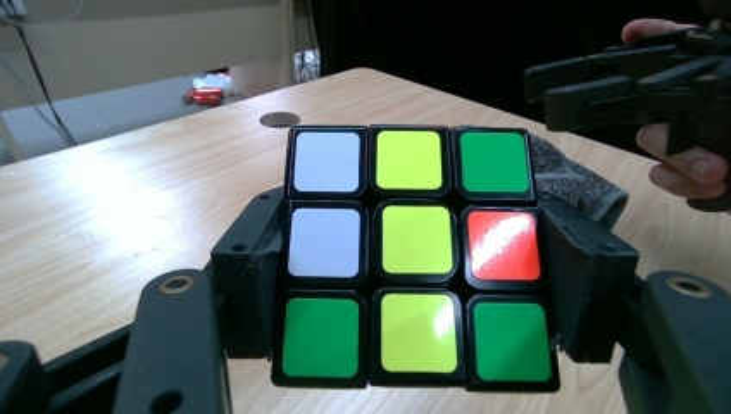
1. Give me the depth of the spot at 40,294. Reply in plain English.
It's roughly 9.2 inches from the lens.
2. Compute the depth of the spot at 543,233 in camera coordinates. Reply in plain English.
Approximately 3.4 inches.
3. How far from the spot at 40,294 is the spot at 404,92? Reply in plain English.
Close to 18.9 inches.
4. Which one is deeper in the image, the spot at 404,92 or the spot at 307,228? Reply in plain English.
The spot at 404,92 is deeper.
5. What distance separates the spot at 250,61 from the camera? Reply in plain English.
Close to 69.2 inches.
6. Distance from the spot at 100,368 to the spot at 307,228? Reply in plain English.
Estimated: 1.8 inches.
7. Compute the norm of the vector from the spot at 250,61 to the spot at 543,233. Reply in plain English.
74.9 inches or so.
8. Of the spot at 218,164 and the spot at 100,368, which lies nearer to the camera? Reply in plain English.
Closer: the spot at 100,368
